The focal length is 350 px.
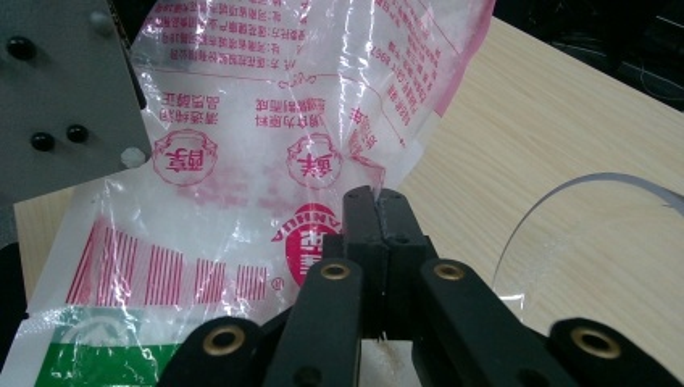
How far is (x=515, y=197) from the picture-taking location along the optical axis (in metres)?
0.300

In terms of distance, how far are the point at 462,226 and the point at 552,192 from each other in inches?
3.72

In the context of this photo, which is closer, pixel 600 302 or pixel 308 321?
pixel 308 321

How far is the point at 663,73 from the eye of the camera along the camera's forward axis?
1.490 m

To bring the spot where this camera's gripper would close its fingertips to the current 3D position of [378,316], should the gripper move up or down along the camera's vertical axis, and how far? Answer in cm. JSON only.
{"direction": "down", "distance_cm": 2.5}

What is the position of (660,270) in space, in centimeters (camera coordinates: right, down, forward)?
(23.9, 5.8, 26.0)

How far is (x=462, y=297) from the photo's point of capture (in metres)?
0.069

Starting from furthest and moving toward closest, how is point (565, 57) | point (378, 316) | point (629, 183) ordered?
1. point (565, 57)
2. point (629, 183)
3. point (378, 316)

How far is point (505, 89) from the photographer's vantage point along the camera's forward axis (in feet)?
1.291

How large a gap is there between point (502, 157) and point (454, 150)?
0.148ft

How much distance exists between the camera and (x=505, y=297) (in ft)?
0.805

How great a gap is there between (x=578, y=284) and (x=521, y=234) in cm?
5.1

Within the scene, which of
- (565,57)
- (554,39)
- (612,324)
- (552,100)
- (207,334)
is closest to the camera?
(207,334)

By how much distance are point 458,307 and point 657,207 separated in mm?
338

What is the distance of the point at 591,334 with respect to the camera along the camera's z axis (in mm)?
60

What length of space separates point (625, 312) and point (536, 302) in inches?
2.38

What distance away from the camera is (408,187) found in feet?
0.999

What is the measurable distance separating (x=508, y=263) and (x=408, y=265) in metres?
0.209

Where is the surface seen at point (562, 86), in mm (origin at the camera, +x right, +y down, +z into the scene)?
(254, -123, 400)

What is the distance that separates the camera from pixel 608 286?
25.2cm

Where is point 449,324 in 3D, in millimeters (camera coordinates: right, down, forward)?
(19, 24, 63)

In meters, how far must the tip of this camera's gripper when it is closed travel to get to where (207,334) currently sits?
0.063

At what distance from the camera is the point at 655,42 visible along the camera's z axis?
1.629 metres

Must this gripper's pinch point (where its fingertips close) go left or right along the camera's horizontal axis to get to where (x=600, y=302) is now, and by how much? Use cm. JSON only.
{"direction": "right", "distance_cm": 17.4}

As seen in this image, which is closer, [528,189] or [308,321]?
[308,321]

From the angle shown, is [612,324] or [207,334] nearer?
[207,334]

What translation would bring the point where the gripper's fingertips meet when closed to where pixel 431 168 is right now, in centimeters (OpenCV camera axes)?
(7.3, -2.9, 20.7)
